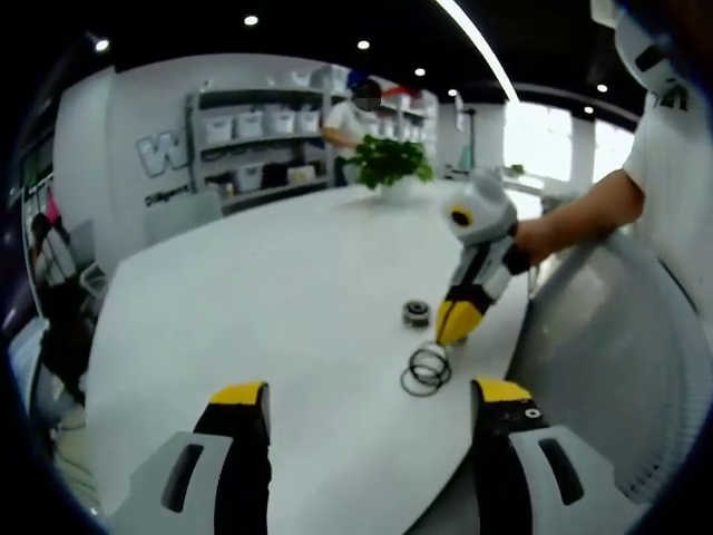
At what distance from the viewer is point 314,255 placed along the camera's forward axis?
53.0cm

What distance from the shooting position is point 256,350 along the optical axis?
27.8cm

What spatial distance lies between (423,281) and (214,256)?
0.546 metres

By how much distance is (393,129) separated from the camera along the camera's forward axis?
331.7cm

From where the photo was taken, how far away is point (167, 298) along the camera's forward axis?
0.381 meters

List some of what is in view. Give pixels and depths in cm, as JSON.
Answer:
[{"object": "wheel", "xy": [417, 313], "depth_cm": 31.0}, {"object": "potted plant", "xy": [390, 166], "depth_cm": 85.6}]

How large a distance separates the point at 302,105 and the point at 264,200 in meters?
1.316

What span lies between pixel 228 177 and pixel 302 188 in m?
0.987

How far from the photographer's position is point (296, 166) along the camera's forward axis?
2745 mm

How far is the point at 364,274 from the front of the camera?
0.446 meters

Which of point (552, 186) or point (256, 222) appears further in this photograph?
point (552, 186)

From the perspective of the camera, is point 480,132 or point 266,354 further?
point 480,132

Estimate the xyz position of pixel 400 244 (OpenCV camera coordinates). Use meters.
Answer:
(0.088, -0.070, 0.572)

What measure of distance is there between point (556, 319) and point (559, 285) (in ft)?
0.205

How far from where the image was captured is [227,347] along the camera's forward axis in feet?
0.913

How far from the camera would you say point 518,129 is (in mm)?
3498

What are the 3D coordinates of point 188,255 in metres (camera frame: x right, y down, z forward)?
(-0.540, -0.054, 0.584)

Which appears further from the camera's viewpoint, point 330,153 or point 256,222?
point 330,153
